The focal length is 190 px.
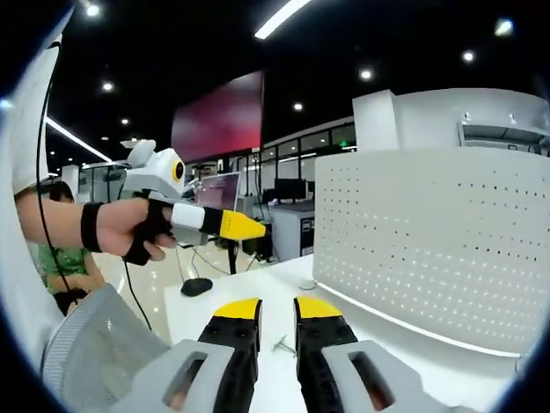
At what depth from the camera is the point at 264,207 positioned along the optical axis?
2.925 m

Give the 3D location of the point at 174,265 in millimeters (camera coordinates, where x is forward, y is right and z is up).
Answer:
(2359, -1483, -859)

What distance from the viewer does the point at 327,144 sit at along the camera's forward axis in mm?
4109

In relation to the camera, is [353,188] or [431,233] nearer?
[431,233]

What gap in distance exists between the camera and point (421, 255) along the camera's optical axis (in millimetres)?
264

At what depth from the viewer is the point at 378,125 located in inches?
88.26

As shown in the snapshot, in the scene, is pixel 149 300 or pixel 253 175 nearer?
pixel 149 300

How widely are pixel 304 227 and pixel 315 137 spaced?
2897 mm

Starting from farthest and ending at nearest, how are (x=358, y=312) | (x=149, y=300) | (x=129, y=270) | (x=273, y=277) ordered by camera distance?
(x=129, y=270) > (x=149, y=300) > (x=273, y=277) > (x=358, y=312)

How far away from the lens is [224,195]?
832mm

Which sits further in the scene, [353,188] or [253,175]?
[253,175]

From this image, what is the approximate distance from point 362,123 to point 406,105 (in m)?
0.837

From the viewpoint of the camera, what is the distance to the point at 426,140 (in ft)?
6.030

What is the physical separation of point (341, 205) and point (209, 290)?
1.420ft

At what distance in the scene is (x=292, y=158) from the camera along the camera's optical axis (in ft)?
16.546

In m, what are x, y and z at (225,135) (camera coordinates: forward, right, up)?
(0.693, -0.199, 0.288)

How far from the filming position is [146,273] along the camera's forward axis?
2.020 meters

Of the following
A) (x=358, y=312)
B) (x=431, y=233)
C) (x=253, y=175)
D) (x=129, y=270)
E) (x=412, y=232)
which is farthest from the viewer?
(x=253, y=175)

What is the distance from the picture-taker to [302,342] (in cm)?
6.2

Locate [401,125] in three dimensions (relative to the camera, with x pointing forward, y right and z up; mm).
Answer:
(2134, 1904, 1243)

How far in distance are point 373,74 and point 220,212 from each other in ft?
10.575

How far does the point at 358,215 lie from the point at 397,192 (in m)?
0.111

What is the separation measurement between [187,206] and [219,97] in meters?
0.739
